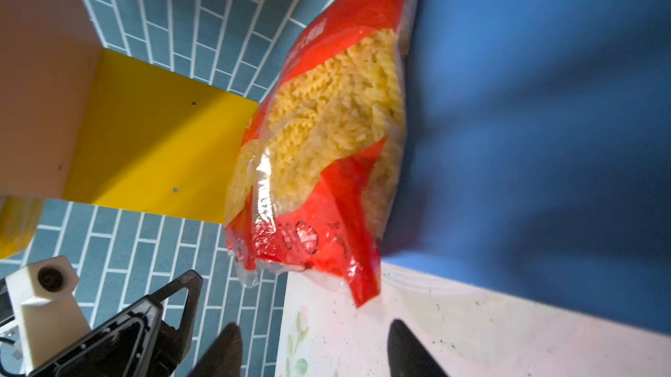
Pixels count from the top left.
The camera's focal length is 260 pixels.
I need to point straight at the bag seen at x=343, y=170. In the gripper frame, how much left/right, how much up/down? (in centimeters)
right 1.9, up 3.3

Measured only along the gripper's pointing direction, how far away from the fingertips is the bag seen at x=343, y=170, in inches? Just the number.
2.4

